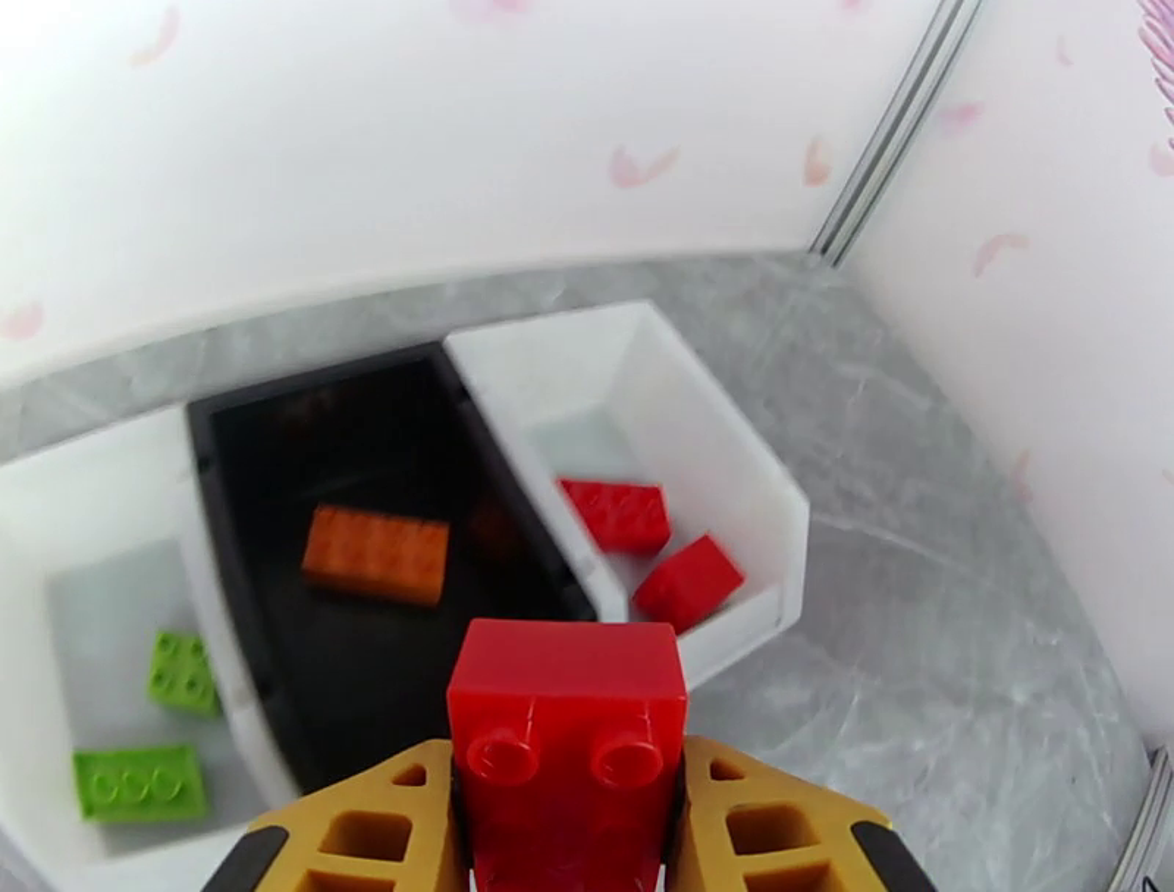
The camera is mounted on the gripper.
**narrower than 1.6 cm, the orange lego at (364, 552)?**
no

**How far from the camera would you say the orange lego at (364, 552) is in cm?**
It's roughly 26.0 cm from the lens.

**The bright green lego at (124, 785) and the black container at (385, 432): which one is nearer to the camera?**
The bright green lego is nearer.

